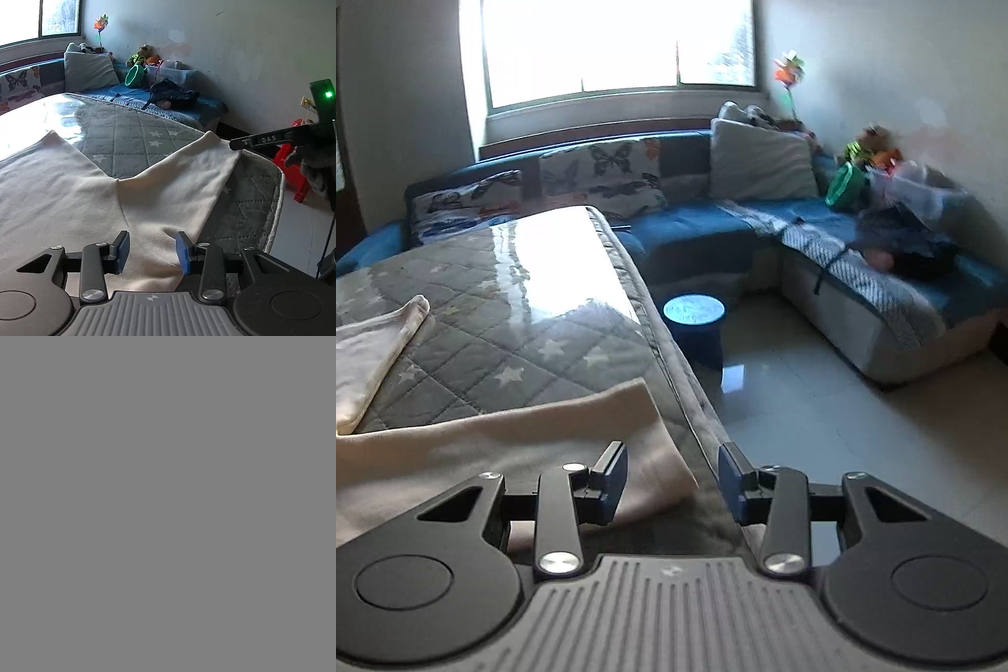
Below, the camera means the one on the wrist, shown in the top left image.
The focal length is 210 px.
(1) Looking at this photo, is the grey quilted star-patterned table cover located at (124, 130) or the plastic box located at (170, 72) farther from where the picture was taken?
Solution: plastic box
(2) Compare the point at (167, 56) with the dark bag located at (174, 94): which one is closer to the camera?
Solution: dark bag located at (174, 94)
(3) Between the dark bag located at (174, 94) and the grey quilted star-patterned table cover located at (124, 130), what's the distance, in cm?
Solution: 126
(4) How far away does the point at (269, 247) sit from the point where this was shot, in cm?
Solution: 19
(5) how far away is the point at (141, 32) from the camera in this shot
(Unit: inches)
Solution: 79
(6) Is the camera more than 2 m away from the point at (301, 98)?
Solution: no
